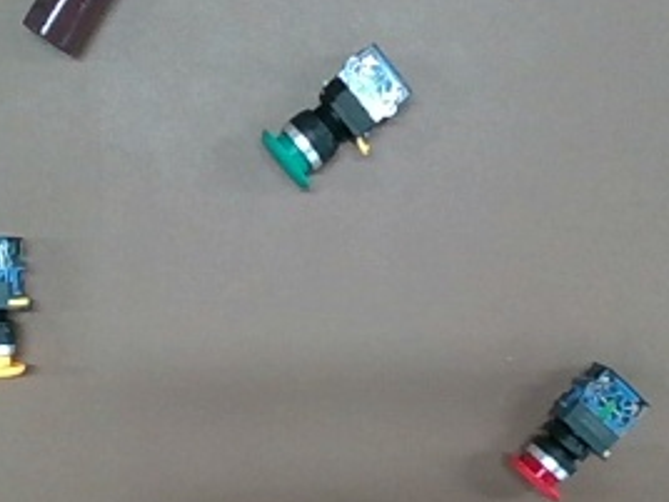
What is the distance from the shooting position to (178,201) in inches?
21.63

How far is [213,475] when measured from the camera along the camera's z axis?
0.56 meters

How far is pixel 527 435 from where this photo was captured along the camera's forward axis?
0.56 metres

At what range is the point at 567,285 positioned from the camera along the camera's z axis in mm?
556

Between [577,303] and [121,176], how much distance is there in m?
0.27

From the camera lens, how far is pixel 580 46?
0.55 meters

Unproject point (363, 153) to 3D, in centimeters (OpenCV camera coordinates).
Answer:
(1.6, -5.2, 54.9)

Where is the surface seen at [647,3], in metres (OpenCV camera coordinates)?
(0.171, -0.133, 0.547)

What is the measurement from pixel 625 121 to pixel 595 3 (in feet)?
0.21

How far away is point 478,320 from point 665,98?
16.0 cm

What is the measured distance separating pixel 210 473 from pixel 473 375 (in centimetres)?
16.4

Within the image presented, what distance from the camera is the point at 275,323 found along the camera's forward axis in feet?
1.82

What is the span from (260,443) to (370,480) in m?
0.07

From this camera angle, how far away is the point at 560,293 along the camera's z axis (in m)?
0.56

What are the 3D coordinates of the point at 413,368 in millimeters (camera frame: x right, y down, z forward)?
(46, 69, 558)

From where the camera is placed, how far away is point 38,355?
554mm

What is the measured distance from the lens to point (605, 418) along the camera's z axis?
1.749ft

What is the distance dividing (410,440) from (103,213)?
219 millimetres
